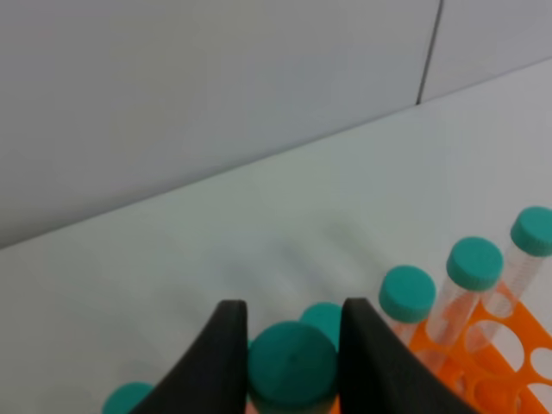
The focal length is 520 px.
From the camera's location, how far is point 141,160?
0.39 m

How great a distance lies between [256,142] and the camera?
1.420ft

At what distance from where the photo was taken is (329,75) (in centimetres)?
42.2

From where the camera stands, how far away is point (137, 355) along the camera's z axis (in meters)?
0.32

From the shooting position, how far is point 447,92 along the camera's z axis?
508mm

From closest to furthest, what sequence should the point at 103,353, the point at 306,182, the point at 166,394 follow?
the point at 166,394
the point at 103,353
the point at 306,182

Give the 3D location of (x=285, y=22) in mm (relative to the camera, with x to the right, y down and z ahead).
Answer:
(2, -133, 371)

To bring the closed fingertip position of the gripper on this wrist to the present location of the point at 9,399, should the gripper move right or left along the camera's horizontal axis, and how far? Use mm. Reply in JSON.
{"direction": "left", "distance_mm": 157}

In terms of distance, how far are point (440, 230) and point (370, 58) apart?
0.503ft

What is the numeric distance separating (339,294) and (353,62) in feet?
0.63

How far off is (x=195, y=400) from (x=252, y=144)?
14.19 inches

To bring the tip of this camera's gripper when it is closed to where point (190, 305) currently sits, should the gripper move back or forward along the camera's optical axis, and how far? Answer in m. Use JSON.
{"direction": "forward", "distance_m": 0.217}

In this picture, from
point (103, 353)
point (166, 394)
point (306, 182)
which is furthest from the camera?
point (306, 182)

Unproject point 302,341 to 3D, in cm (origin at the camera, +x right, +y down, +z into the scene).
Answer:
(0.4, 2.9, 11.5)

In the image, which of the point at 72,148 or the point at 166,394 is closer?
the point at 166,394

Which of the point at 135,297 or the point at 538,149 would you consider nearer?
the point at 135,297

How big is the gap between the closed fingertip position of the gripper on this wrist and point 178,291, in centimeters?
23.7

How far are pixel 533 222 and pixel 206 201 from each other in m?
0.24

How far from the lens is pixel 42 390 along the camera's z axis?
0.30 metres

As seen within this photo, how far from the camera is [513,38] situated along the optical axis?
1.658 feet

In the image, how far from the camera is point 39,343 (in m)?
0.32

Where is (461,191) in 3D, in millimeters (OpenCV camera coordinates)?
(142, -15, 416)

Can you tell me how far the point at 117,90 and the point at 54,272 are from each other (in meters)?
0.13

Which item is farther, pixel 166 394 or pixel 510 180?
pixel 510 180

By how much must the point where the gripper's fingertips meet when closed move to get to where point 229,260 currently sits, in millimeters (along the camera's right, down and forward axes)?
(-40, 5, 243)

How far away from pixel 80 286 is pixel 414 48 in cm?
32.5

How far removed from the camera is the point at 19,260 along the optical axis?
0.36 meters
